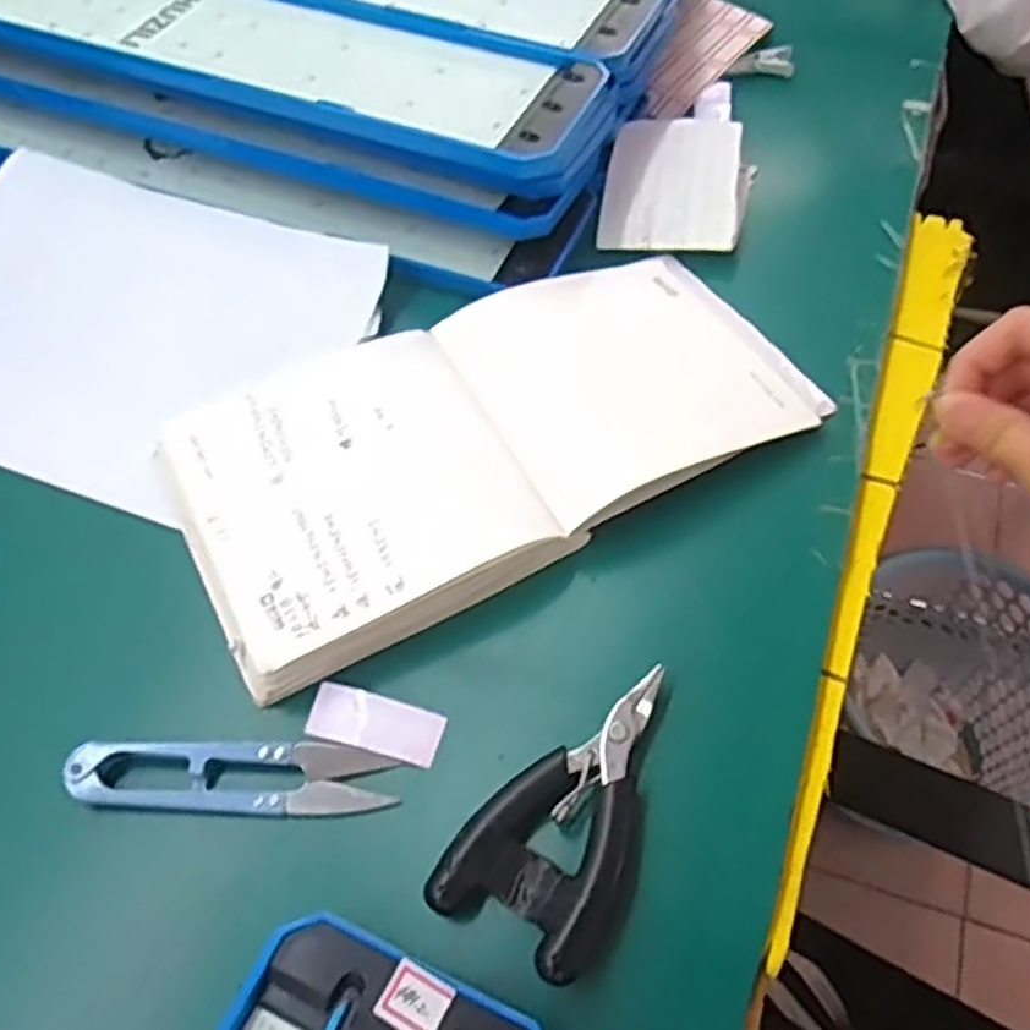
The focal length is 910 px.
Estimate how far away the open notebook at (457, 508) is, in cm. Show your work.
Edge pixels: (198, 574), (733, 306)
Real size across the line of sight ≈ 23.9 cm
Apparent size = √((733 − 198)² + (574 − 306)²) = 598 px
Depth = focal length × real size ÷ apparent size = 910 × 23.9 ÷ 598 = 36.4 cm
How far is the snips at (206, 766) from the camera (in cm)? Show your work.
Edge pixels: (63, 764), (398, 764)
Real size across the line of sight ≈ 10.8 cm
Apparent size = 398 − 63 = 335 px
Depth = focal length × real size ÷ apparent size = 910 × 10.8 ÷ 335 = 29.3 cm
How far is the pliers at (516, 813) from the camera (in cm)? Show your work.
Edge pixels: (663, 668), (511, 911)
Real size across the line of sight ≈ 8.9 cm
Apparent size = √((663 − 511)² + (911 − 668)²) = 287 px
Depth = focal length × real size ÷ apparent size = 910 × 8.9 ÷ 287 = 28.2 cm
